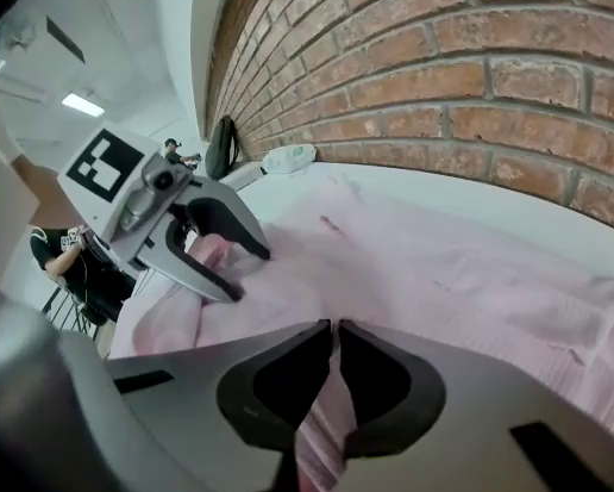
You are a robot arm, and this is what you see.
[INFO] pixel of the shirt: (449, 273)
